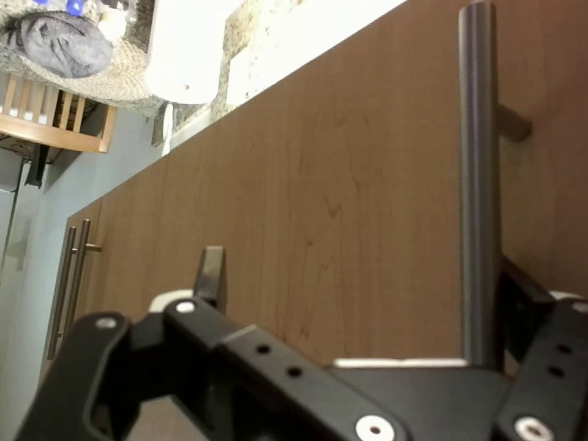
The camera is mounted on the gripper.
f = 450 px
How far away does the surface at column 374, row 95 sit from the point where this was shot? Round it.

Approximately 24 centimetres.

delta depth the surface at column 163, row 211 vs the surface at column 558, row 68? Round it.

The gap is 29 centimetres.

Find the depth of the surface at column 236, row 51. Round it.

108 centimetres.

What depth would a depth sensor at the camera report for the surface at column 70, row 85? Round it.

Looks like 131 centimetres.

Tell me which of the surface at column 486, row 372 and the surface at column 490, row 262 is more distant from the lens.

That's the surface at column 490, row 262.

